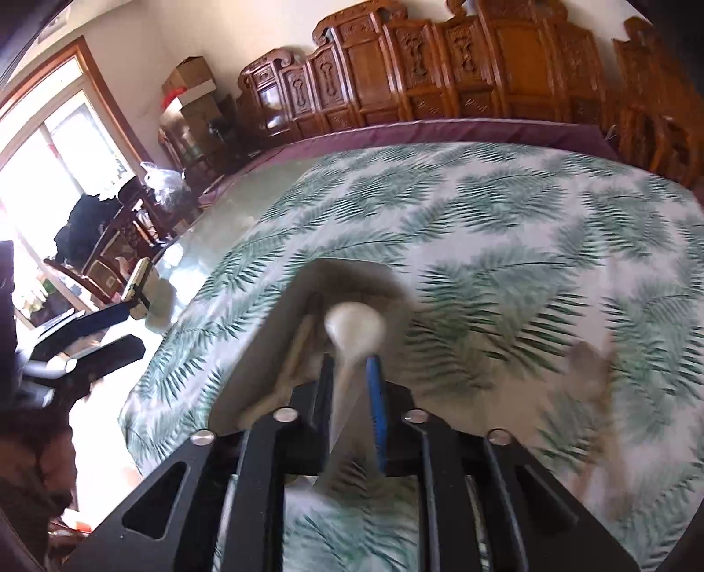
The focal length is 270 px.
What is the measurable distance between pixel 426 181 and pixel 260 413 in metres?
0.413

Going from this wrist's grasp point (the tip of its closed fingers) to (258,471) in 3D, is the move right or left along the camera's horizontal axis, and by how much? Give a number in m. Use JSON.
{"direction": "left", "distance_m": 0.024}

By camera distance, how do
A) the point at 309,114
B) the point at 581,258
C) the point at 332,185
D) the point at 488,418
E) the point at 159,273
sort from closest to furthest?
the point at 488,418 → the point at 581,258 → the point at 332,185 → the point at 159,273 → the point at 309,114

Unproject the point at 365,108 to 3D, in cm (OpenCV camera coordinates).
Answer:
(7.3, -92.2, 109.7)

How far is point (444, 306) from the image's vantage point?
25.7 centimetres

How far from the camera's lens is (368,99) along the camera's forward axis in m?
1.054

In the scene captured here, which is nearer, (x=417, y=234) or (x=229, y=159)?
(x=417, y=234)

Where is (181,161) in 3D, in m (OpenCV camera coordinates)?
(-1.162, -0.929, 1.425)

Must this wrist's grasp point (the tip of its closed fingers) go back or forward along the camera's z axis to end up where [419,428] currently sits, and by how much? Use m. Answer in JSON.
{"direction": "back", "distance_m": 0.057}

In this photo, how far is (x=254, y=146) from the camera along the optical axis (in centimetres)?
161.6

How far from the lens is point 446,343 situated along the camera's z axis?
0.763 ft

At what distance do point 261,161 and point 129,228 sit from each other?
2.732ft

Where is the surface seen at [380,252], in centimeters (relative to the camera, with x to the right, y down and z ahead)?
(3.8, -5.7, 34.0)

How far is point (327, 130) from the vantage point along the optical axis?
4.202ft

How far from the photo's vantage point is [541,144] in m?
0.582

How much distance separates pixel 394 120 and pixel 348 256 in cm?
107.4

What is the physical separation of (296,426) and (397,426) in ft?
0.104

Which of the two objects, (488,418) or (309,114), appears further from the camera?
(309,114)

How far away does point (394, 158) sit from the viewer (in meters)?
0.515

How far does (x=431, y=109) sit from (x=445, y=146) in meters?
0.695

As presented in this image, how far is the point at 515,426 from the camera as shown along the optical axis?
0.537 feet

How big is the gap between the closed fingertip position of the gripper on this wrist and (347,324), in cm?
11.4

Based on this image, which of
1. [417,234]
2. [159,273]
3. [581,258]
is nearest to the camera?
[581,258]

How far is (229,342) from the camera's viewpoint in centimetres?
33.4

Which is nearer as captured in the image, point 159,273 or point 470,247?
point 470,247

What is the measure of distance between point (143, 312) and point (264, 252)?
13.68 inches

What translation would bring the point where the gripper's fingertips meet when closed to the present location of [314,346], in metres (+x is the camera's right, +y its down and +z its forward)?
(-0.039, 0.015, 0.150)
